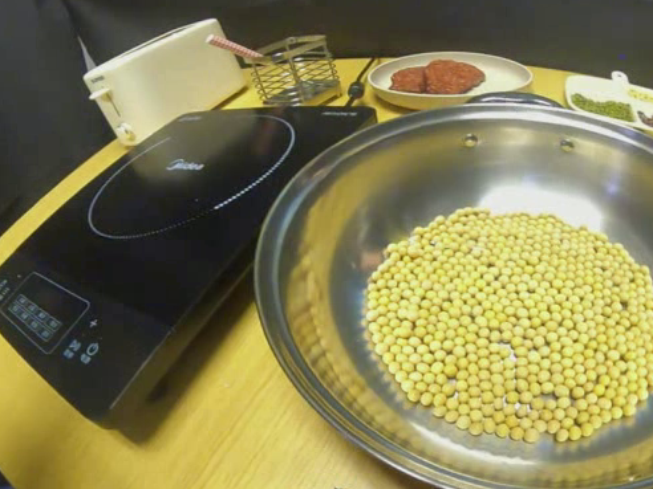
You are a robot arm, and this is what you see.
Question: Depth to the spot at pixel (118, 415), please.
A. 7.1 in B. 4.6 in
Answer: A

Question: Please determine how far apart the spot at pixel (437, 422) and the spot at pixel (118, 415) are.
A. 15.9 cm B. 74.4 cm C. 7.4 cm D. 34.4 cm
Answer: A

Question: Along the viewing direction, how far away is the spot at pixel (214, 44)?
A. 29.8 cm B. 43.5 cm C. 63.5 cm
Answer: B

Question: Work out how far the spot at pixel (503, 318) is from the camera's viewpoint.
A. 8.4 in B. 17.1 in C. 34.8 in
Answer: A

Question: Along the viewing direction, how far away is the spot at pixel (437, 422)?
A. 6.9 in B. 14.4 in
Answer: A

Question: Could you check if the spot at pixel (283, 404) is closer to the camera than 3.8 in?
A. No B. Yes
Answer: A

